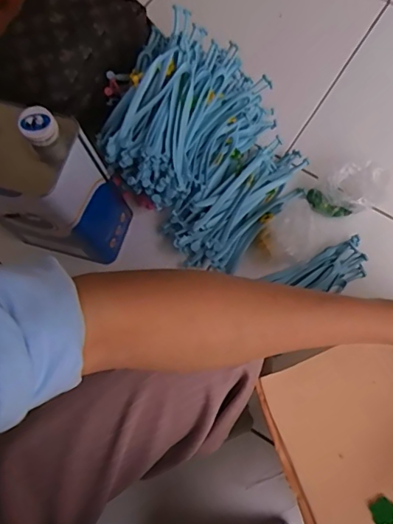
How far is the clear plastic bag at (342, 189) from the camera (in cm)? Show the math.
Opposite edges: (315, 212), (384, 170)
Actual size: about 12.9 cm
Size in pixels = sqrt((384 - 315)^2 + (212 - 170)^2) = 81 px
Focal length: about 460 px
Depth = focal length * actual size / size in pixels = 460 * 12.9 / 81 = 73.3 cm
